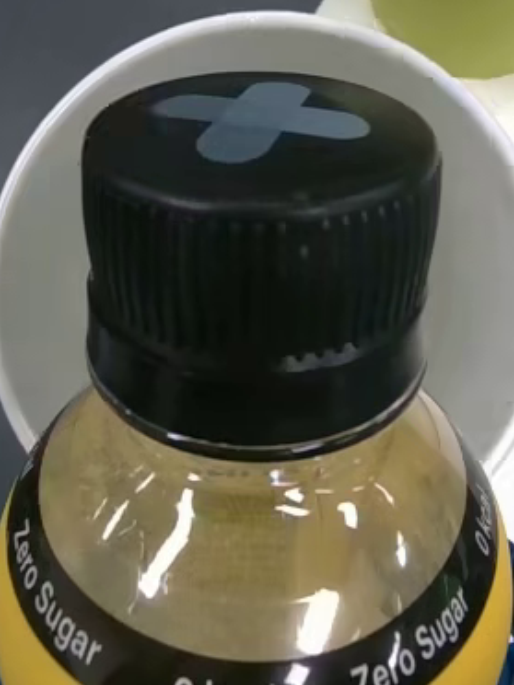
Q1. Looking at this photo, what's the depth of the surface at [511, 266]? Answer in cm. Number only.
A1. 27.9

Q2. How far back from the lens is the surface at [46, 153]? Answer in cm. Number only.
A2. 26.8

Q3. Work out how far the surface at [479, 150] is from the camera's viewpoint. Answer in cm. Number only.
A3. 27.0

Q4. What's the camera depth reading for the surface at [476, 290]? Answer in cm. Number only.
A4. 31.5

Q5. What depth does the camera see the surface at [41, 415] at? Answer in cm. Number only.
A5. 26.8

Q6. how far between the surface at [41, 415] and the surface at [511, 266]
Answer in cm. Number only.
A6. 18.7

